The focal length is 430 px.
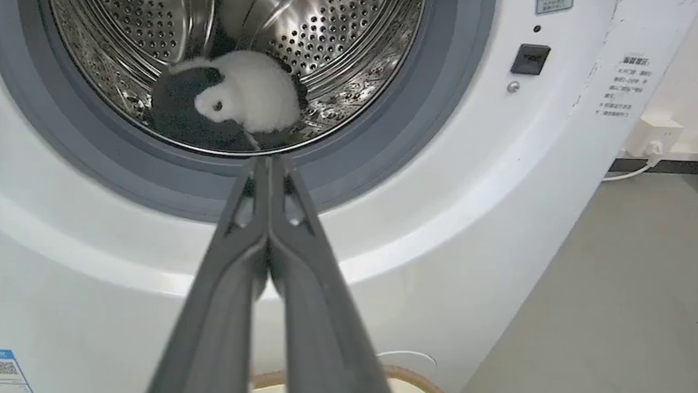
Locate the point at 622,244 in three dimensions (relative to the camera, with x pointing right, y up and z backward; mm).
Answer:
(549, -95, -978)

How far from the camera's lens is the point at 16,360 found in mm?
417

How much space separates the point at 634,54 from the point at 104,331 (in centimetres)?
50.6

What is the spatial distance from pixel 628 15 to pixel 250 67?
0.408m

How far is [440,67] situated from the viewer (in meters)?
0.317

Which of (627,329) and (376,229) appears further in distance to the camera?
(627,329)

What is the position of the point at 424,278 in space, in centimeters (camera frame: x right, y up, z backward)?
(6.7, -7.6, -43.3)

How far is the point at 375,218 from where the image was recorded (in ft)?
1.308

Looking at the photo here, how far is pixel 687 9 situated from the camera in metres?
0.300

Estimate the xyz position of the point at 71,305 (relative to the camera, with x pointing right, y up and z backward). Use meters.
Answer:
(-0.260, -0.105, -0.377)

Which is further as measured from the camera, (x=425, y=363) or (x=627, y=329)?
(x=627, y=329)

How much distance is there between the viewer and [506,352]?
720mm

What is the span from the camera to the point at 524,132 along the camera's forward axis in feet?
1.190

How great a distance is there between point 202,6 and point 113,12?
0.440 ft

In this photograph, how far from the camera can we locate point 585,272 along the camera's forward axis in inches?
35.19

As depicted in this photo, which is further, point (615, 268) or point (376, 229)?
point (615, 268)

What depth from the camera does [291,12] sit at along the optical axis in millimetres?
631

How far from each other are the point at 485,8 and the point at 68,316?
0.443 meters

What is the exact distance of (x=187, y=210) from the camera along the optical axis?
356 mm

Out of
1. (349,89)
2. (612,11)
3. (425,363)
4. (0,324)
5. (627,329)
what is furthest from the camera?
(627,329)

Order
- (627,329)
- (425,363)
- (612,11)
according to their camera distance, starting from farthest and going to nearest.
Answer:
(627,329)
(425,363)
(612,11)

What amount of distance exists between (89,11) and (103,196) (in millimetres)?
387

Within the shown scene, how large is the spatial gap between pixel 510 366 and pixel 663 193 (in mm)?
738
